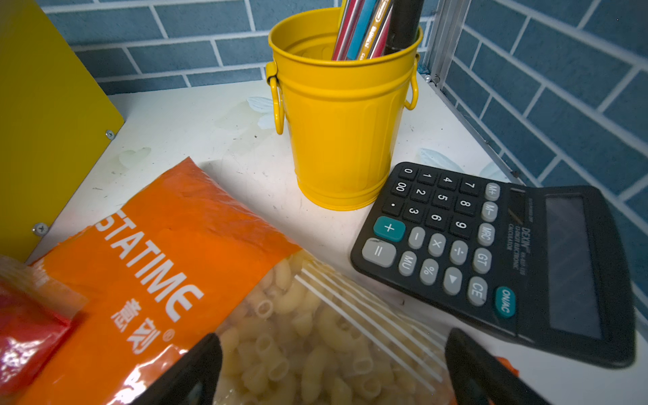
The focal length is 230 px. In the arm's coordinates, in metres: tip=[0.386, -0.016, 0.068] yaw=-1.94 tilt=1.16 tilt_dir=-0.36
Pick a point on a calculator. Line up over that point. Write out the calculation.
Calculator: at (511, 255)
Spot straight below the gripper: (327, 350)
Error right in the image ≈ 0.124 m
Error up in the image ≈ 0.054 m
Image right, in the arm's axes = (cos(yaw), sin(yaw)) = (cos(-1.94), sin(-1.94)) = (-0.361, -0.933)
Image up, in the arm's axes = (-sin(yaw), cos(yaw)) = (0.933, -0.361)
Move = error right × image right + error up × image up = 0.124 × (-0.361, -0.933) + 0.054 × (0.933, -0.361) = (0.006, -0.135) m
New position = tip + move = (0.386, -0.016) + (0.006, -0.135) = (0.392, -0.151) m
Length of the move = √(0.006² + (-0.135)²) = 0.135 m
Lined up to begin with (within 0.02 m)? 0.135 ≥ 0.02, so no
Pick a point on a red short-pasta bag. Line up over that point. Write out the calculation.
Red short-pasta bag: at (165, 266)
Spot straight below the gripper: (327, 350)
Error right in the image ≈ -0.089 m
Error up in the image ≈ 0.038 m
Image right, in the arm's axes = (cos(yaw), sin(yaw)) = (cos(-1.94), sin(-1.94)) = (-0.361, -0.933)
Image up, in the arm's axes = (-sin(yaw), cos(yaw)) = (0.933, -0.361)
Move = error right × image right + error up × image up = -0.089 × (-0.361, -0.933) + 0.038 × (0.933, -0.361) = (0.068, 0.069) m
New position = tip + move = (0.386, -0.016) + (0.068, 0.069) = (0.454, 0.053) m
Length of the move = √(0.068² + 0.069²) = 0.097 m
Lined up to begin with (within 0.02 m)? 0.097 ≥ 0.02, so no
